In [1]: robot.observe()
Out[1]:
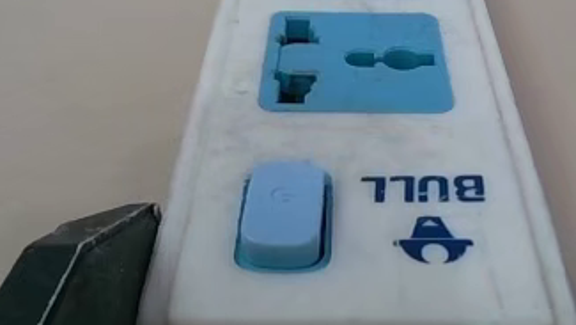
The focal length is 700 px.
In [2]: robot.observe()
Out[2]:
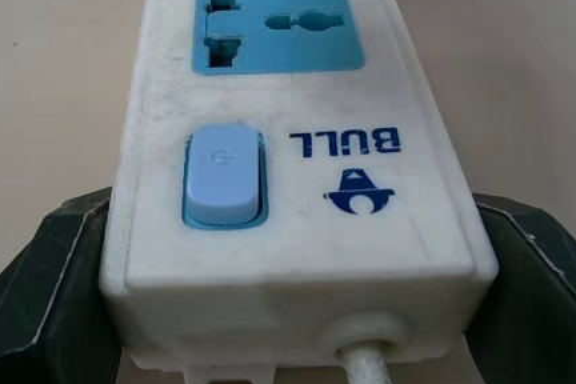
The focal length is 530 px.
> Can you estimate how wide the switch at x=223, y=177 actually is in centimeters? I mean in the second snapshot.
1.1 cm
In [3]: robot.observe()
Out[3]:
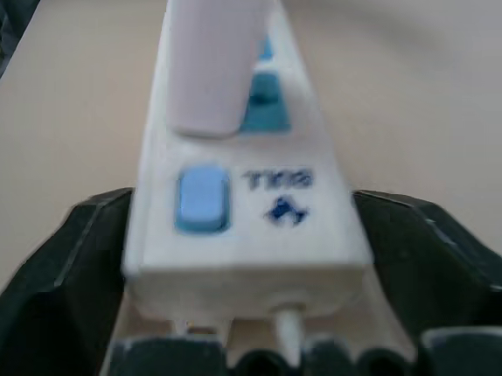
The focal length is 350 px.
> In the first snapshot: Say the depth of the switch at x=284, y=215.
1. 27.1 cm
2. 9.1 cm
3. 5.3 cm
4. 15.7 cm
2
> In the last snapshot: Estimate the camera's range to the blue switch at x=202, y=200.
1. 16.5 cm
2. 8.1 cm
2
